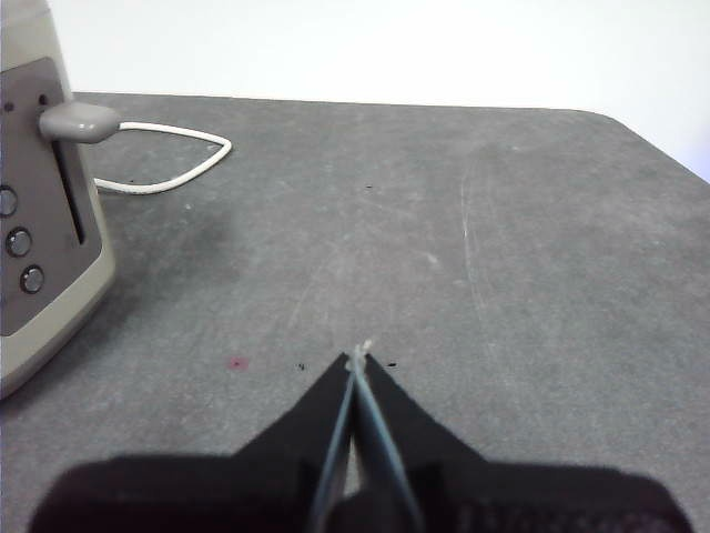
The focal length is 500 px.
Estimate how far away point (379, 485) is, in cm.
9.4
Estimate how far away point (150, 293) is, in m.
0.340
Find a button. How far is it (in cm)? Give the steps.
Location: (18, 243)
Opposite edges: (9, 252), (28, 232)
Apparent span = √((28 − 9)² + (252 − 232)²) = 28 px
Actual span ≈ 1.2 cm
Distance = focal length × actual span ÷ apparent span = 500 × 1.2 ÷ 28 = 21.4 cm
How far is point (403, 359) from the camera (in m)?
0.302
